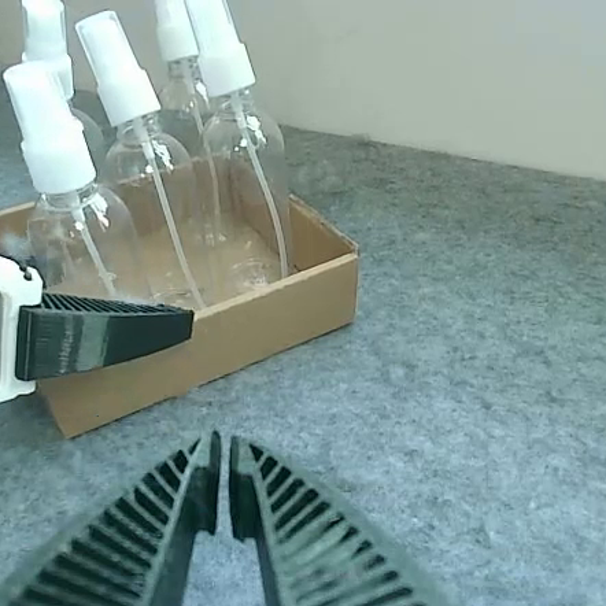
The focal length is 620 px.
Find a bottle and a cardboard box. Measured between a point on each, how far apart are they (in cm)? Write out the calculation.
Bottle: pixel (150, 170), depth ≈ 27.2 cm
Cardboard box: pixel (244, 329), depth ≈ 27.8 cm
Difference in the image plane ≈ 8.1 cm
Depth difference = 27.8 - 27.2 = 0.6 cm
Distance = √(difference in the image plane² + depth difference²) = √(8.1² + 0.6²) = 8.1 cm
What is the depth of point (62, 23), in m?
0.272
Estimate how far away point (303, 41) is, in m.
0.467
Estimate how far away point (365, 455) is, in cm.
25.0
